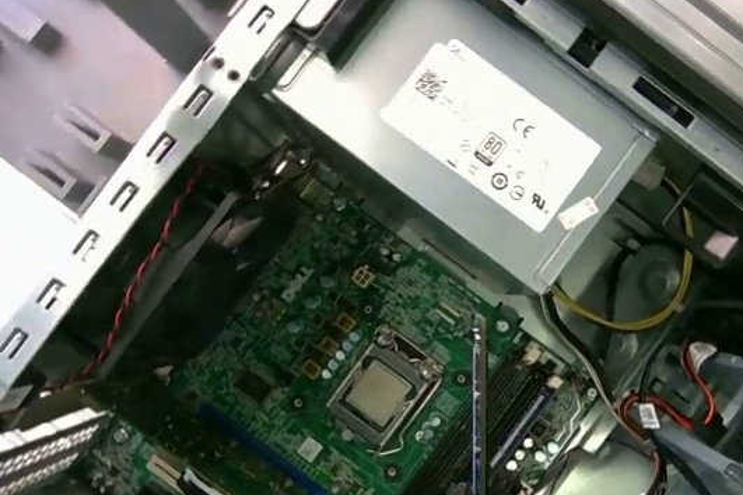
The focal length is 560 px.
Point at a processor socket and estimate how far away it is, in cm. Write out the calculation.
Position in the image: (393, 379)
Endpoints: (357, 432), (416, 347)
Span in the image = sqrt((416 - 357)**2 + (432 - 347)**2) = 103 px
Physical span ~ 6.6 cm
Depth = focal length * physical span / span in the image = 560 * 6.6 / 103 = 35.9 cm
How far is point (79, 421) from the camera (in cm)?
30.8
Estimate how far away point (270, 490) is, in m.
0.31
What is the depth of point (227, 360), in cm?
35.5
